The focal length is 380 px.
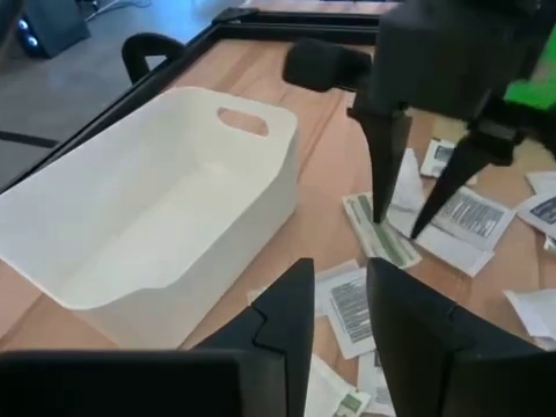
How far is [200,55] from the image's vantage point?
1.987 ft

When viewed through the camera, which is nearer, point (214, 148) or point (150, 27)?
point (214, 148)

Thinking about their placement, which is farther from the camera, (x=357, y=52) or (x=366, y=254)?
(x=366, y=254)

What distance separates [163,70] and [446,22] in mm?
482

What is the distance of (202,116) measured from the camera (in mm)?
355

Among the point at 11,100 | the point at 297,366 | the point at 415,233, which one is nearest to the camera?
the point at 297,366

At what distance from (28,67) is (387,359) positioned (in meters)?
3.80

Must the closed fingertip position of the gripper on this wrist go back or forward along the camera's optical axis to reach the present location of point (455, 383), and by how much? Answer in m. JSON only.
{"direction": "back", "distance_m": 0.054}

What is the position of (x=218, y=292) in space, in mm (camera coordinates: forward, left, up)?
(271, 42, -60)

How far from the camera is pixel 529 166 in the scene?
331mm

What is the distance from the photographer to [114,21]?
3.71 m

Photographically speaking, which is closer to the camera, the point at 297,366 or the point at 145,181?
the point at 297,366

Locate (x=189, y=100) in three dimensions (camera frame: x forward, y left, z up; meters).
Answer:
(0.351, 0.080, 0.099)

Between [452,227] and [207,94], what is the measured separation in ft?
0.78

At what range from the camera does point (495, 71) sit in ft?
0.47

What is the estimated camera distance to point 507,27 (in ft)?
0.48

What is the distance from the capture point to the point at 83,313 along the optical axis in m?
0.20

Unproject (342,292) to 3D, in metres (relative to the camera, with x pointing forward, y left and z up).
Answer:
(0.269, -0.047, -0.061)

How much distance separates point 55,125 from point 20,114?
37.4cm

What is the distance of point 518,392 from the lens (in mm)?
40

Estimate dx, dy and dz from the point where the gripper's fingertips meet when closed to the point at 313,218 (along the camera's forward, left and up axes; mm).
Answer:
(218, -12, 12)

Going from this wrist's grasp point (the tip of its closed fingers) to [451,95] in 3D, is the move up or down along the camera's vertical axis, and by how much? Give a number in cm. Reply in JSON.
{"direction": "up", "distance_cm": 6.8}

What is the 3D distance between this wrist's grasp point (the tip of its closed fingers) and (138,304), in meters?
0.14

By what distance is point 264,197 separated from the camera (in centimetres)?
27.6

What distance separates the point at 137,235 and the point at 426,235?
24.6cm

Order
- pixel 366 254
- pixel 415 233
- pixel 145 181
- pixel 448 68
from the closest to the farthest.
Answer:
pixel 448 68, pixel 415 233, pixel 366 254, pixel 145 181

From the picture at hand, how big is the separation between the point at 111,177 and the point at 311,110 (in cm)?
23.8
